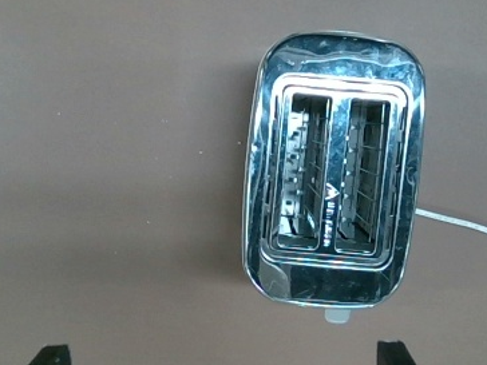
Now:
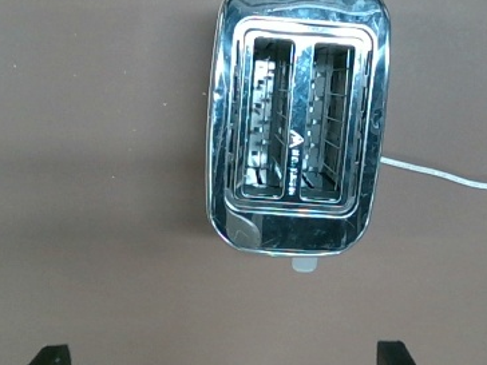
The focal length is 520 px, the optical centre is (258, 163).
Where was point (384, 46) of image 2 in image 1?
[419, 101]
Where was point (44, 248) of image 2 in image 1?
[79, 291]
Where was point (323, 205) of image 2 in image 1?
[357, 257]
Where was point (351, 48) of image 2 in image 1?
[386, 104]
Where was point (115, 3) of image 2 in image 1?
[157, 56]
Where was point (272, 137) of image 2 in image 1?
[305, 186]
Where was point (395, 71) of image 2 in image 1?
[429, 124]
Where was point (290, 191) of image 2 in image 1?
[325, 243]
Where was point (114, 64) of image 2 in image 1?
[153, 114]
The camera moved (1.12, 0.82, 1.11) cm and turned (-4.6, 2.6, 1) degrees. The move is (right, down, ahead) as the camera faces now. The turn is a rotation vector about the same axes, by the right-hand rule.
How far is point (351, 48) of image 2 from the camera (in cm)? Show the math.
In image 1: (386, 104)
Lens distortion: small
Corrected for the turn = (386, 104) rotated by (4.6, -2.6, -1) degrees = (361, 60)
Shift in y = 60 - 48 = 12 px
Pixels from centre = 60 - 163 = -103 px
Depth = (focal length × move down - pixels from centre × move ahead) / shift = (520 × 0.82 - (-103) × 1.11) / 12 = (426.4 - (-114.33)) / 12 = 540.73 / 12 = 45.1 cm
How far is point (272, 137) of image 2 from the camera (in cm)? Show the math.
In image 1: (305, 186)
Lens distortion: small
Corrected for the turn = (305, 186) rotated by (4.6, -2.6, -1) degrees = (281, 144)
Shift in x = 281 - 272 = 9 px, too small to triangulate
Depth by eye ≈ 51.6 cm
